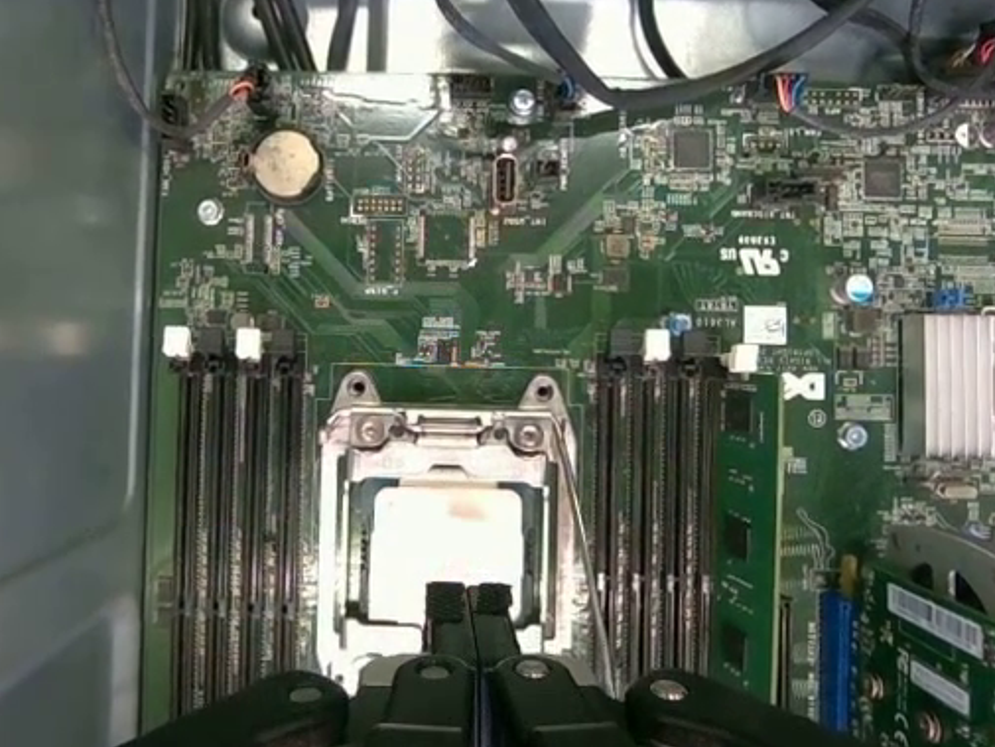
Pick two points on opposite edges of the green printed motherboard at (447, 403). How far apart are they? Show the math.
Physical size ≈ 23.6 cm
Edges: (152, 400), (957, 409)
Size in the image = √((957 − 152)² + (409 − 400)²) = 805 px
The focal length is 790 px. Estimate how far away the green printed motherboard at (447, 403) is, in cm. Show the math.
Depth = focal length × physical size / size in the image = 790 × 23.6 / 805 = 23.2 cm
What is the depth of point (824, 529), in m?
0.231
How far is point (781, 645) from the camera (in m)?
0.230
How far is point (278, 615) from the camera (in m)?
0.229
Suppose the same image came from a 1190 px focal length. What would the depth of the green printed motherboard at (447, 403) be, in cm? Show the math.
Depth = focal length × physical size / size in the image = 1190 × 23.6 / 805 = 34.9 cm
